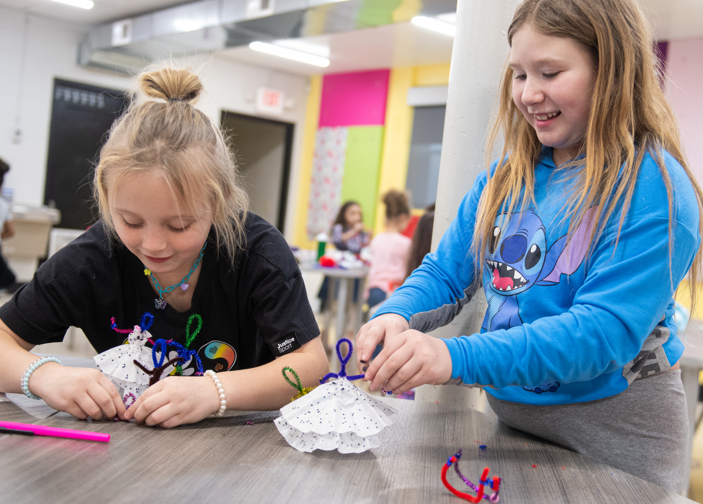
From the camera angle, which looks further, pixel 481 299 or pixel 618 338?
pixel 481 299

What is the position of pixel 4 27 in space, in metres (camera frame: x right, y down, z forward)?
(-3.64, -2.36, 6.75)

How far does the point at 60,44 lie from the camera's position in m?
7.16

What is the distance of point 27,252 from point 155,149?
6144mm

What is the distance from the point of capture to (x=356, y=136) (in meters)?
8.04

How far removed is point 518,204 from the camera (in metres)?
1.03

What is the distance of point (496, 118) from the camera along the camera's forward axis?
1.16 metres

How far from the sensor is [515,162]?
3.50 feet

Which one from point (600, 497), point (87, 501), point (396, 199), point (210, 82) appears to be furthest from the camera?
point (396, 199)

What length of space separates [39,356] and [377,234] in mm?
6217

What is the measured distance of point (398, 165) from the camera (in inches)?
297

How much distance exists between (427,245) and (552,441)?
203 centimetres

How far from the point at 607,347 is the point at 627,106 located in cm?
35

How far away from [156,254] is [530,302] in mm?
558

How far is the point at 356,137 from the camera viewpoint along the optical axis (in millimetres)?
8035

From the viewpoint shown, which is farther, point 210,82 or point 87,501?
point 210,82

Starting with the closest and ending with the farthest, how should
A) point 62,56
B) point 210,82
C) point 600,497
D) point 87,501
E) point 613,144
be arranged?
point 87,501 < point 600,497 < point 613,144 < point 210,82 < point 62,56

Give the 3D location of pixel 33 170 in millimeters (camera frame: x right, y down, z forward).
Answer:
(-3497, -894, 7098)

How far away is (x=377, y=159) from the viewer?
776cm

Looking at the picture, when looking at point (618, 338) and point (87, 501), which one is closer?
point (87, 501)

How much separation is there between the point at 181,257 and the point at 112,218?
0.43 ft

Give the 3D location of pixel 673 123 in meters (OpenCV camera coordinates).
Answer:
(0.48, -0.19, 0.98)

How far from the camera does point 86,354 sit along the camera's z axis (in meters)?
4.11
